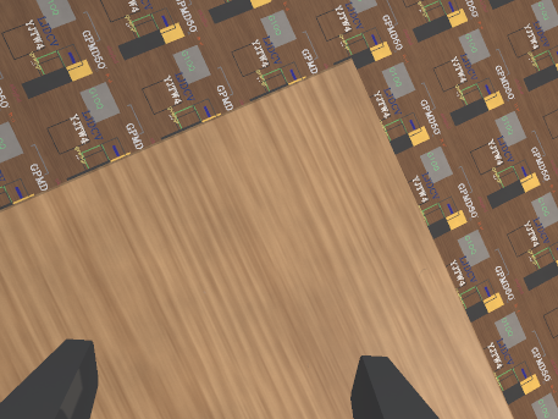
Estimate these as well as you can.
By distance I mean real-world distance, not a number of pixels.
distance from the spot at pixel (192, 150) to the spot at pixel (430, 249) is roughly 210 mm
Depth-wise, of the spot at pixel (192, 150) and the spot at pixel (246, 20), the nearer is the spot at pixel (192, 150).
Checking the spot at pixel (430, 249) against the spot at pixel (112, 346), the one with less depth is the spot at pixel (112, 346).
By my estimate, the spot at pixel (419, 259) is 433 mm from the camera.
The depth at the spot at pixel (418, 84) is 1475 mm.
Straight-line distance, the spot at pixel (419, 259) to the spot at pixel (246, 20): 1091 mm.
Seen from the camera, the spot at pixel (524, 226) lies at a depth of 1524 mm.
